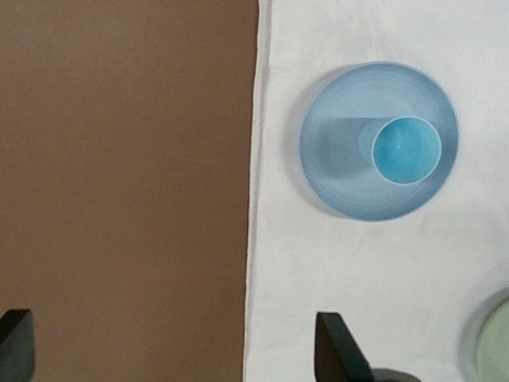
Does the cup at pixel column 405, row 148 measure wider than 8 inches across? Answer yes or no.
No.
